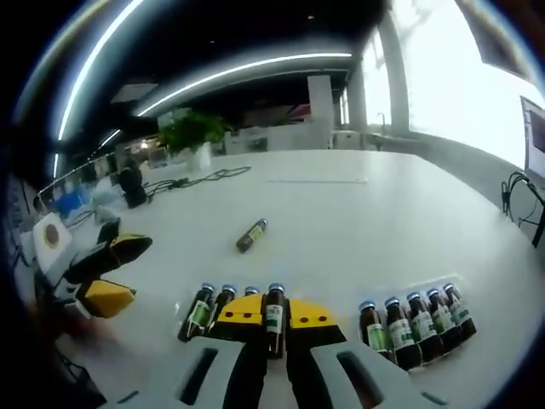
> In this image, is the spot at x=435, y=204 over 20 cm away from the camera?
yes
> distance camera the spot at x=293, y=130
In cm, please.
132.3
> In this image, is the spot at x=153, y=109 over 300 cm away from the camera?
yes
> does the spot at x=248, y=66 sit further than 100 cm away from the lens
yes
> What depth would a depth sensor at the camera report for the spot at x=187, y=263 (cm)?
22.3
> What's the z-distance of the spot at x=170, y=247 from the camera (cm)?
26.1
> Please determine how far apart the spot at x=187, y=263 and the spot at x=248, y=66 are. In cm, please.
478.4
